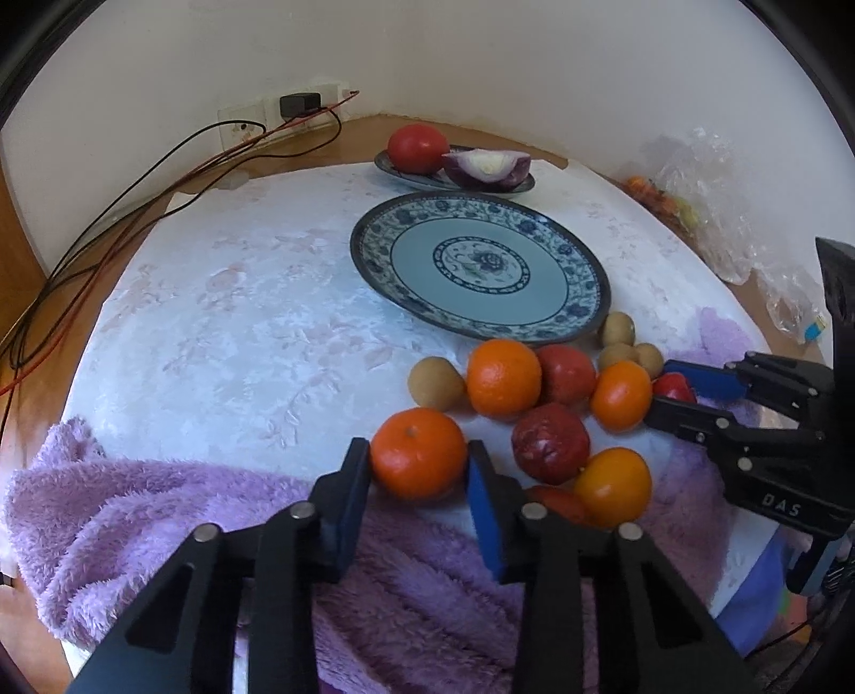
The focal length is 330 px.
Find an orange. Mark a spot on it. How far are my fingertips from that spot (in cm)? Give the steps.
Where the fingertips would meet: at (412, 451), depth ≈ 13.1 cm
Orange: at (420, 454), depth ≈ 10.3 cm
Ahead = object depth − fingertip depth = 10.3 − 13.1 = -2.8 cm
Right of the fingertips ≈ 0.3 cm
Down from the fingertips ≈ -0.6 cm
Straight-line distance = √(ahead² + right² + down²) = √((-2.8)² + 0.3² + (-0.6)²) = 2.9 cm
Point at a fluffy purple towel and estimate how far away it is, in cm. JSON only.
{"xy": [417, 615], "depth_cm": 7.6}
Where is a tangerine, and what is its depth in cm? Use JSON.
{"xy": [621, 399], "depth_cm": 12.5}
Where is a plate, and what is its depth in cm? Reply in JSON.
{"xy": [479, 266], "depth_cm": 21.0}
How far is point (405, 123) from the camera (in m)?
0.543
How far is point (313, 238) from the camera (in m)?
0.225
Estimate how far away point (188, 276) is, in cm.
19.6
